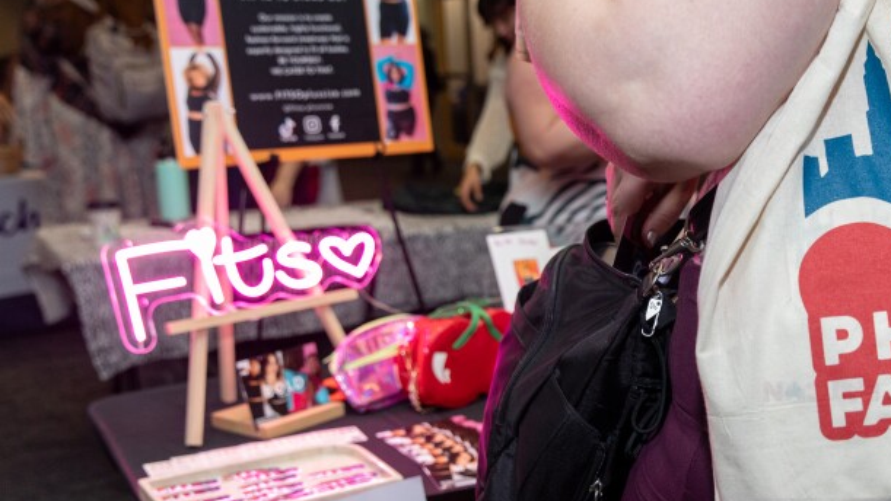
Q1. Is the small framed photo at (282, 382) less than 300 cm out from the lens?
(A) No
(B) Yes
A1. (B) Yes

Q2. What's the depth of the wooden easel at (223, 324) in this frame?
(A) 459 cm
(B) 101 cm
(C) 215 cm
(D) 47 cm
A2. (C) 215 cm

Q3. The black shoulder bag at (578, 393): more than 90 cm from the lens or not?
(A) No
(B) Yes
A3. (B) Yes

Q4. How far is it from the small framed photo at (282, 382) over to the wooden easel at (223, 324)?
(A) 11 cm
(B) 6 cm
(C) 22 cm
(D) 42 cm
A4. (A) 11 cm

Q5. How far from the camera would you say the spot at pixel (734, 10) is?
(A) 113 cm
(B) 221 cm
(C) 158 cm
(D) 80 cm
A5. (A) 113 cm

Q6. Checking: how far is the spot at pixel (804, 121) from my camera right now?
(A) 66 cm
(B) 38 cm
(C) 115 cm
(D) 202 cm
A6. (C) 115 cm

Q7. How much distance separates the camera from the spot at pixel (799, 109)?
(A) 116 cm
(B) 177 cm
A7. (A) 116 cm

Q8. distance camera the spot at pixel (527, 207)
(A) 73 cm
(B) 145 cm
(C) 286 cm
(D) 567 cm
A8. (C) 286 cm

